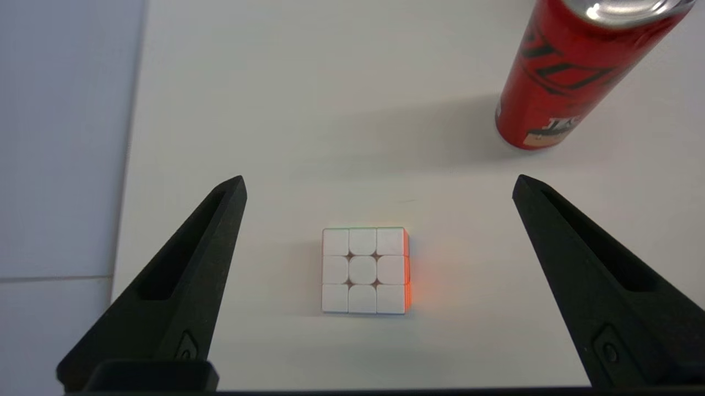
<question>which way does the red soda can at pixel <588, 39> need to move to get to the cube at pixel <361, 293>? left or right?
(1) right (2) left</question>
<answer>(2)</answer>
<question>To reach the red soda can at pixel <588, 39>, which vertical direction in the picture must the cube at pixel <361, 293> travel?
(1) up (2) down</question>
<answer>(1)</answer>
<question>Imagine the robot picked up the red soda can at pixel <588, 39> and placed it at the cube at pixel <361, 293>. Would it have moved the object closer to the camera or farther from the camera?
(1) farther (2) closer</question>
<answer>(1)</answer>
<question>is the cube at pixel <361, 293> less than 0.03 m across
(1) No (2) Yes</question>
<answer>(2)</answer>
